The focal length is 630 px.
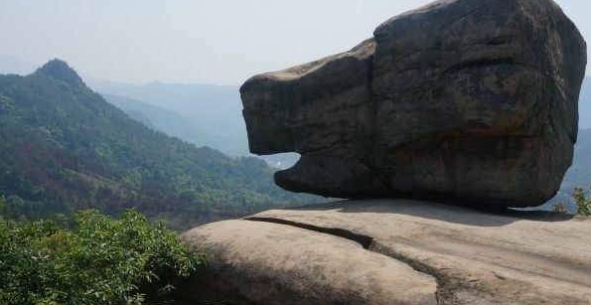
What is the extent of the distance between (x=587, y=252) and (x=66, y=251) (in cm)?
827

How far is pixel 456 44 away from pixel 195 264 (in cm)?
639

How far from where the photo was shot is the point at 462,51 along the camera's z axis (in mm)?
12145

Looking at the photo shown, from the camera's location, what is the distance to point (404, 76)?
13.0 meters

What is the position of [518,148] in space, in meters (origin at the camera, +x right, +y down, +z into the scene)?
(4.26, -0.08, 12.31)

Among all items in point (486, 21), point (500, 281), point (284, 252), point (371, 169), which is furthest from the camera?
point (371, 169)

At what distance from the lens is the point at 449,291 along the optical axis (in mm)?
8337

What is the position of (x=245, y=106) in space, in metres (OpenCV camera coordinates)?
(-1.21, -1.11, 15.37)

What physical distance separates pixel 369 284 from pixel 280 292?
57.2 inches

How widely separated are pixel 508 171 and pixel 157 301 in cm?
701

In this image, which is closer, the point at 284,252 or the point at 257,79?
the point at 284,252

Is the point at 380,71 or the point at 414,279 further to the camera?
the point at 380,71

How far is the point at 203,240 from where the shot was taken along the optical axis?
11345 mm

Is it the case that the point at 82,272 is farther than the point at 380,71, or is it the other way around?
the point at 380,71

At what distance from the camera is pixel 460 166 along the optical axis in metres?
12.9

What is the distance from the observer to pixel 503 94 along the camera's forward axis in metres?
11.7

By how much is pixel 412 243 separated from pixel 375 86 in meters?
4.49

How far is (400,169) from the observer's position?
44.7ft

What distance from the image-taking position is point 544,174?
490 inches

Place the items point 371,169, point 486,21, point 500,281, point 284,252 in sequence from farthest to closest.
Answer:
point 371,169 > point 486,21 > point 284,252 > point 500,281

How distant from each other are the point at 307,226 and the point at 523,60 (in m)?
4.96

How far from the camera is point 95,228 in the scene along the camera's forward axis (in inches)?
404

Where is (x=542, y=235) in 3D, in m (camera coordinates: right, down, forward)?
(4.03, 1.36, 10.53)
